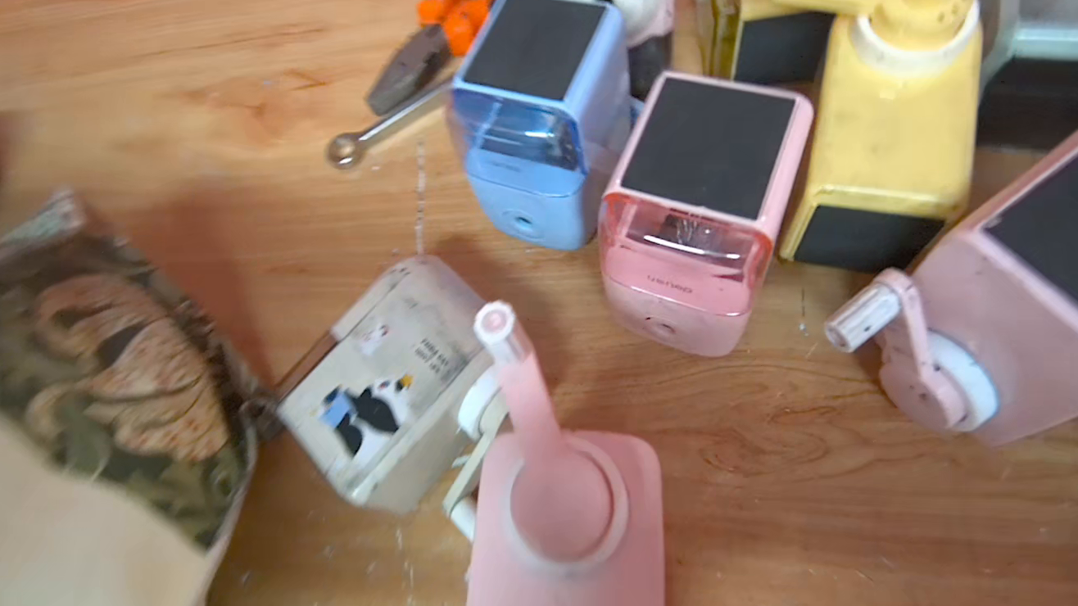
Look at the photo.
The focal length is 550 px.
Q: Pushed sideways the short way to the frame's border, which border does the pink pencil sharpener located at (706, 170) hit, right or left?
A: right
Q: Suppose the frame gets spun around a half turn. Would the blue sharpener located at (537, 109) then be to the left or right of the pink pencil sharpener located at (706, 170)?
A: right
